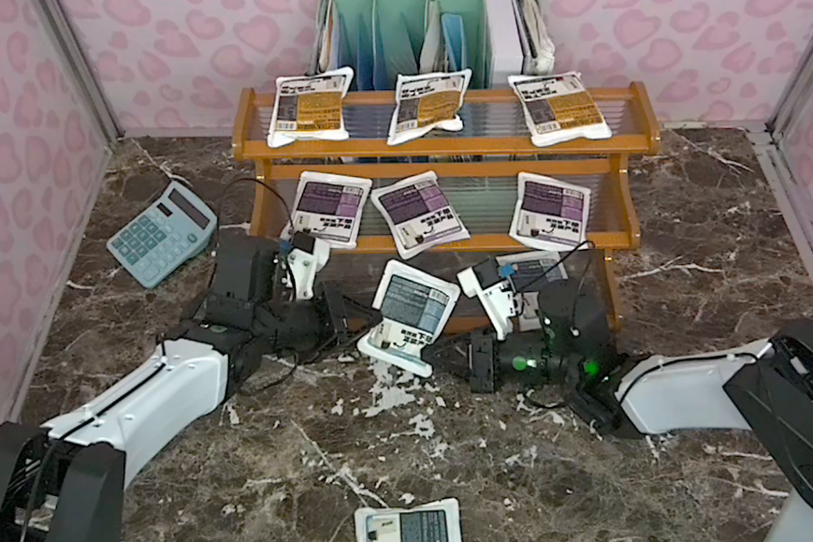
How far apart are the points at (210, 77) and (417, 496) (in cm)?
74.7
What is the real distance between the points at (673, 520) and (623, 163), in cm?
43.8
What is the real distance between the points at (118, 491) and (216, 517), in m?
0.429
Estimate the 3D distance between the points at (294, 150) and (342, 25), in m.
0.350
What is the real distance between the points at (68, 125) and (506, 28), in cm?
72.8
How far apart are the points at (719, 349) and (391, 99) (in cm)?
57.0
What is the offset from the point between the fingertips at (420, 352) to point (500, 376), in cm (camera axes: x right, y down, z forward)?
9.0, 1.5, -5.4
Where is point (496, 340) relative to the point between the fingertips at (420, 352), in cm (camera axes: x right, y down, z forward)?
8.5, -2.7, -5.7
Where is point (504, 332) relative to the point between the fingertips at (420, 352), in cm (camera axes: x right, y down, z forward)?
9.6, -3.4, -4.8
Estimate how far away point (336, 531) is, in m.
0.821
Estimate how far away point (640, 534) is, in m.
0.816
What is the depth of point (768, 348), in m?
0.548
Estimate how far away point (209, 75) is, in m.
1.188
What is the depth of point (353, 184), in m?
0.950
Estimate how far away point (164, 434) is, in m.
0.550
